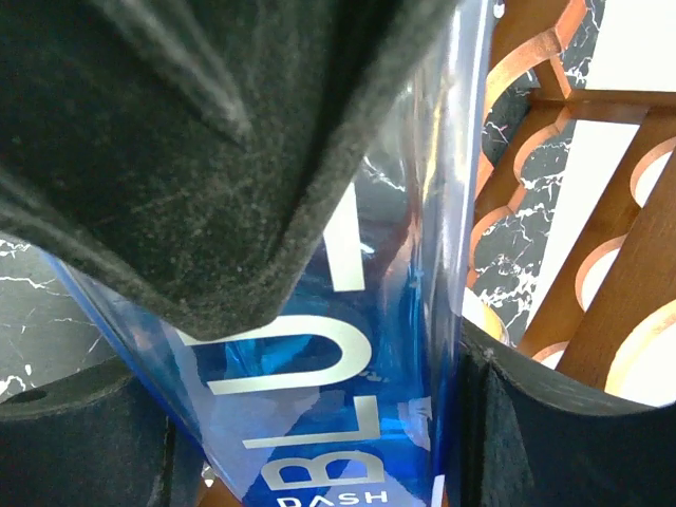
(1) So how far away from us is the point at 389,259 in this picture in m? Tell me briefly.
Solution: About 0.069 m from the camera.
(2) When you look at this photo, can you tell me which of the two, the point at 545,34 or the point at 50,356, is positioned farther away from the camera that took it? Answer in a sentence.
Solution: The point at 50,356 is farther.
(3) how far away is the point at 387,308 from the camera in this shot
In m, please. Tell me briefly.
Solution: Depth: 0.075 m.
(4) Compared with the point at 431,249, is the point at 307,455 closer to the camera? (yes/no)
Solution: no
(5) Work out how far the point at 58,255 is from the camera's viewpoint. In m, please. Answer in a sentence.
Solution: The camera is 0.047 m from the point at 58,255.
